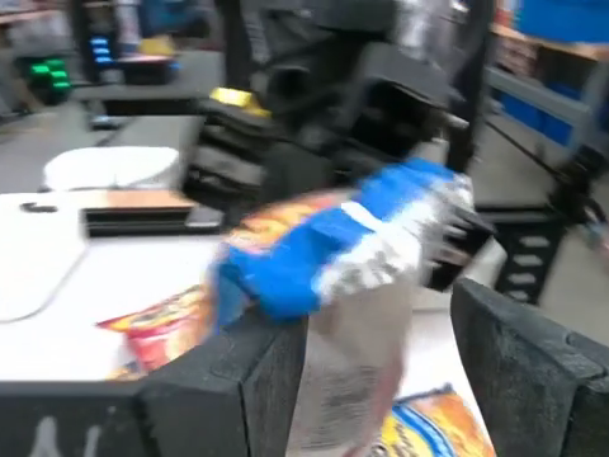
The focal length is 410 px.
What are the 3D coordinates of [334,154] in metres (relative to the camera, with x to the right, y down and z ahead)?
(0.017, -0.041, 0.226)

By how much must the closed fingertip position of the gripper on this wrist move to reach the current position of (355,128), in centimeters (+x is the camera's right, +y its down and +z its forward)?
(0.8, -7.5, 11.8)

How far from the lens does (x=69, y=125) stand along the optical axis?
3.934 meters

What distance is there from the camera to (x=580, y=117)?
234.7cm

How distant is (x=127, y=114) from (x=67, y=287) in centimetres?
59.3

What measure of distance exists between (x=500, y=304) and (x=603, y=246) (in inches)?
94.72

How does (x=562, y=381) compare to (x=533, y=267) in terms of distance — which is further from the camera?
(x=533, y=267)

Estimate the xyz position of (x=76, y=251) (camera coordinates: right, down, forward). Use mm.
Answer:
(-334, 35, 639)

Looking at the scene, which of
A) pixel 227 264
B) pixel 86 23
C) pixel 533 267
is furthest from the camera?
pixel 86 23

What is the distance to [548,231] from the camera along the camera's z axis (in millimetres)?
705

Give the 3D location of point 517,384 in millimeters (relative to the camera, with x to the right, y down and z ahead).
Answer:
(39, 28, 71)

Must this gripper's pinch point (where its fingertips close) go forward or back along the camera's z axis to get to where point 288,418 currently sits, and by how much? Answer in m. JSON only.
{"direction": "back", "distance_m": 0.021}

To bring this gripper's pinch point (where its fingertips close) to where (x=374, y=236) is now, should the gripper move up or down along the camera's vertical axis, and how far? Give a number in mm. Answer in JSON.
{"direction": "up", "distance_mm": 18}

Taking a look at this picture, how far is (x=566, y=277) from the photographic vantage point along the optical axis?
185.8 centimetres

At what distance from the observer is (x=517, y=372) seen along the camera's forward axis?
0.071 meters

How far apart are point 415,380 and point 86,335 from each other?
0.388m

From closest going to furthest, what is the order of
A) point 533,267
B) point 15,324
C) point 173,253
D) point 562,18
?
point 15,324
point 173,253
point 533,267
point 562,18

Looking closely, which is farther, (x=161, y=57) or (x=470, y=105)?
(x=161, y=57)

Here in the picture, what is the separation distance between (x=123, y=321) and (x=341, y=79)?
0.374 m

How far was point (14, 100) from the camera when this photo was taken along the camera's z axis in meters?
3.919

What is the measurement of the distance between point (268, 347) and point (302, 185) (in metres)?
0.135

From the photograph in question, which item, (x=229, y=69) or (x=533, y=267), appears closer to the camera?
(x=229, y=69)

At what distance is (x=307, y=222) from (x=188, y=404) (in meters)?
0.057

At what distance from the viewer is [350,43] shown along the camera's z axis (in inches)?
9.97

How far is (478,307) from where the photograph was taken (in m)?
0.085

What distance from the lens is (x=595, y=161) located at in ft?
2.174

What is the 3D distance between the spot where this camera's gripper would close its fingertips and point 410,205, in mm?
28
